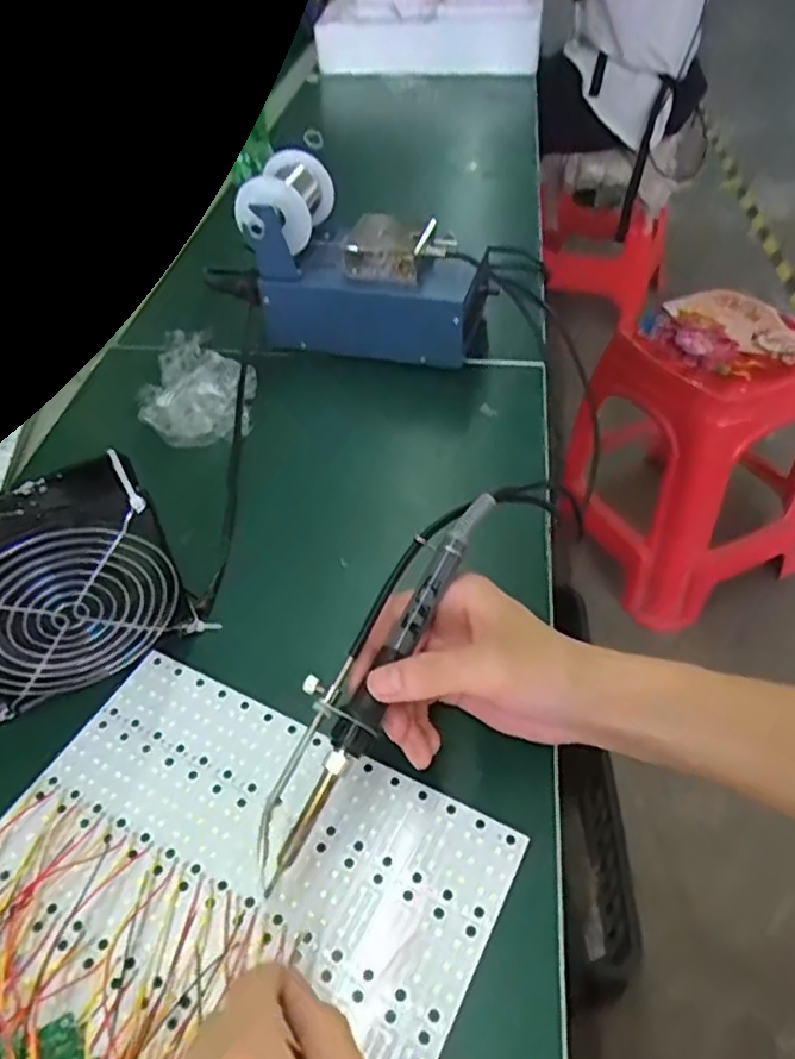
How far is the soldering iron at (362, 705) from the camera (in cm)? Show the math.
Opposite edges: (490, 494), (266, 896)
Real size parallel to the image plane ~ 22.2 cm
Size in pixels = sqrt((490 - 266)**2 + (896 - 494)**2) = 460 px
Focal length ~ 750 px
Distance from the camera = focal length * real size / size in pixels = 750 * 22.2 / 460 = 36.2 cm
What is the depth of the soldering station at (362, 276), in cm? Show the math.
Opposite edges: (257, 280), (490, 280)
Real size parallel to the image plane ~ 20.1 cm
Size in pixels = 490 - 257 = 233 px
Distance from the camera = focal length * real size / size in pixels = 750 * 20.1 / 233 = 64.7 cm
